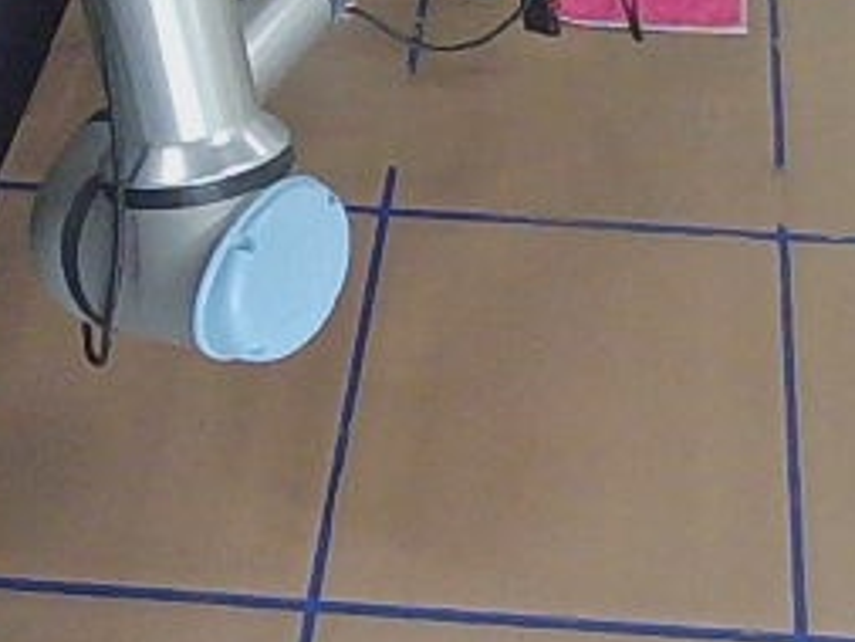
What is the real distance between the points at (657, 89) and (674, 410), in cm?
38.9
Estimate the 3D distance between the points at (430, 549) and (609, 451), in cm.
17.8
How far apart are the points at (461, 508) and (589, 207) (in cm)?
34.6
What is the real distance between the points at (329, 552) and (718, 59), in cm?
67.8
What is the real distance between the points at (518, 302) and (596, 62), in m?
0.331
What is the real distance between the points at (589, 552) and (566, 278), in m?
0.278
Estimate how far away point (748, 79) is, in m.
1.357
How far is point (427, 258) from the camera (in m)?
1.222
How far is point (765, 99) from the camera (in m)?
1.345
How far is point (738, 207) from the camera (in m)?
1.259
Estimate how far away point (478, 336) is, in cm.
117.3
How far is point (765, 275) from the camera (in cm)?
121.5
